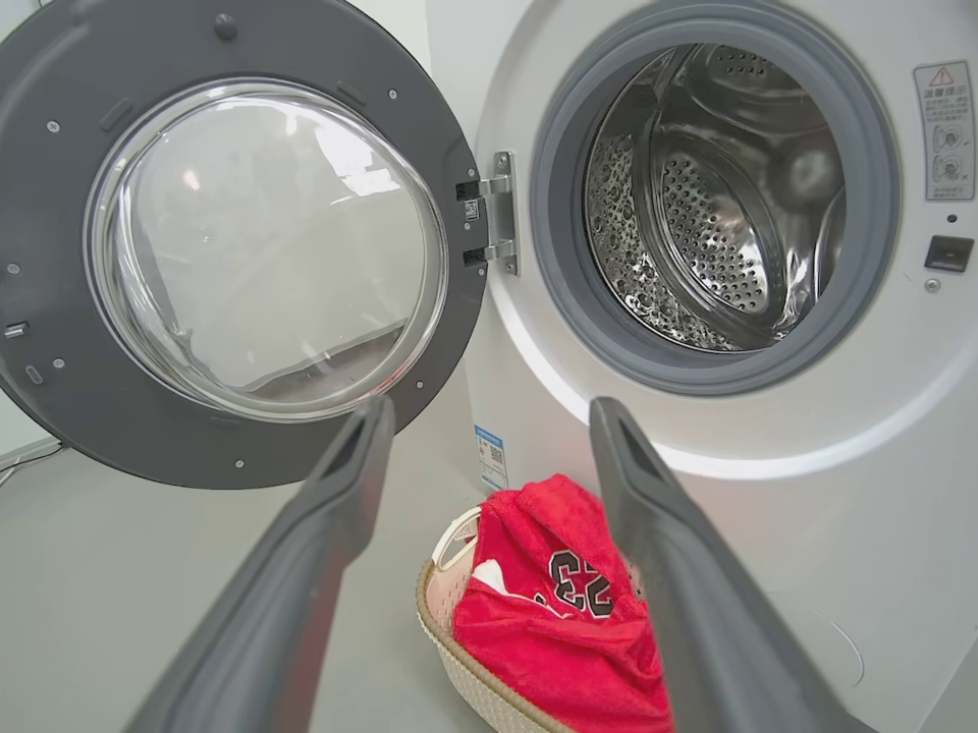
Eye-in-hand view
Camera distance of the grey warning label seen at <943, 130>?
29.4 centimeters.

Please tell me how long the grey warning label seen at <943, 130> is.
8.2 centimeters.

